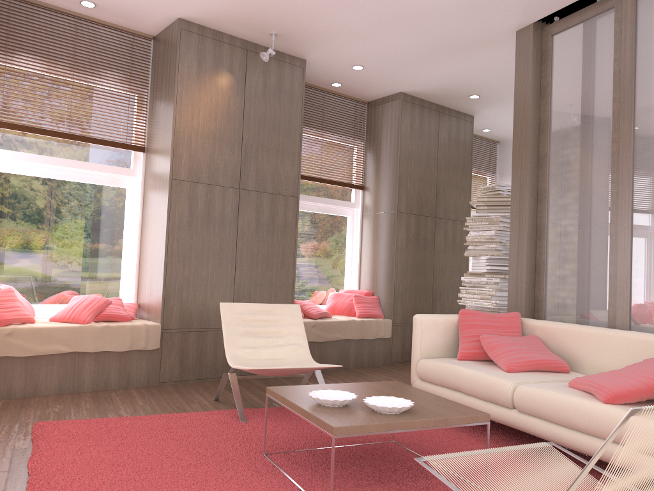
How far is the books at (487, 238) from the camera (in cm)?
616.0
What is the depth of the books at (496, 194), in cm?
613.8
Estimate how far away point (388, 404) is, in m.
2.708
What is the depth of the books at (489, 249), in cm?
614.8
